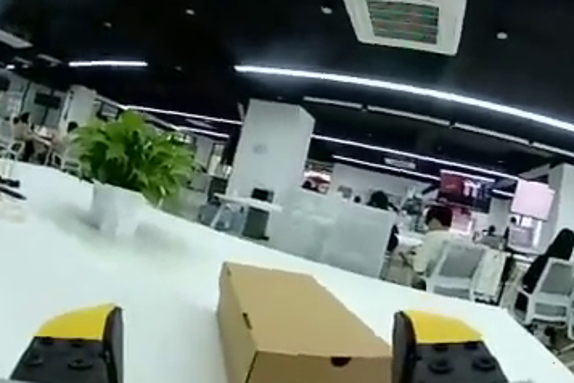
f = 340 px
The physical width of the green plant comes out to 0.178 m.
The distance separating the box at <304, 361> and the green plant at <126, 155> is roughly 0.674 m.
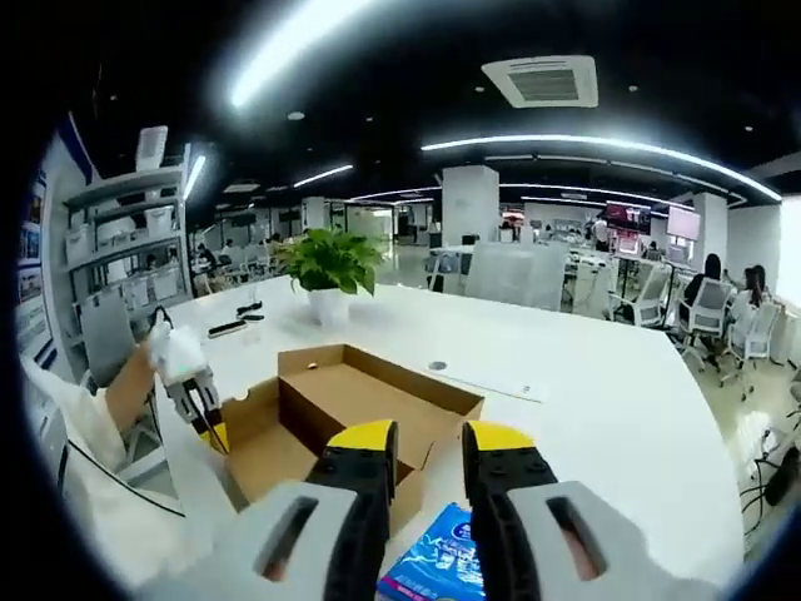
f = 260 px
The physical width of the plant comes out to 0.180 m.
The distance separating the plant at <329, 259> and the box at <329, 388> is roughly 0.493 m.
